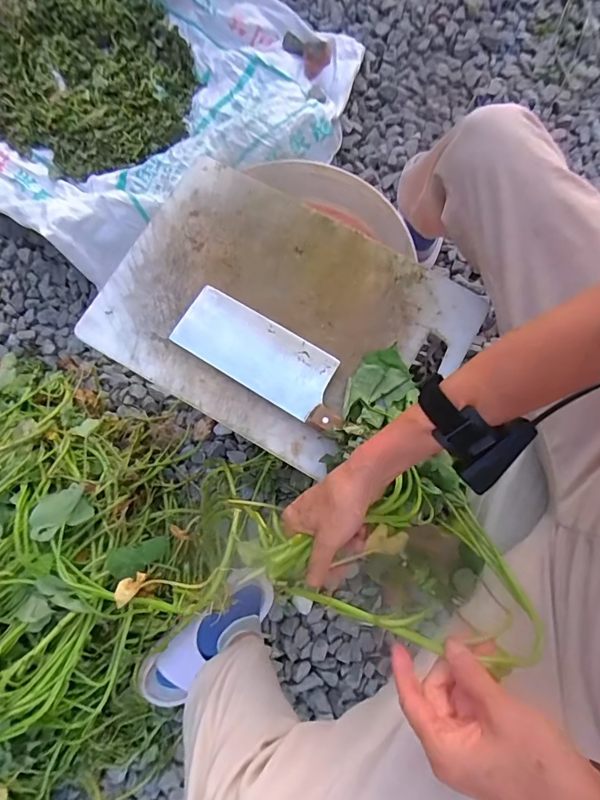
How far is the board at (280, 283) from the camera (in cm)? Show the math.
Edge pixels: (164, 204), (450, 373)
Real size ≈ 38.0 cm
Size in the image = √((450 − 164)² + (373 − 204)²) = 332 px
Focal length ≈ 440 px
Depth = focal length × real size ÷ size in the image = 440 × 38.0 ÷ 332 = 50.4 cm
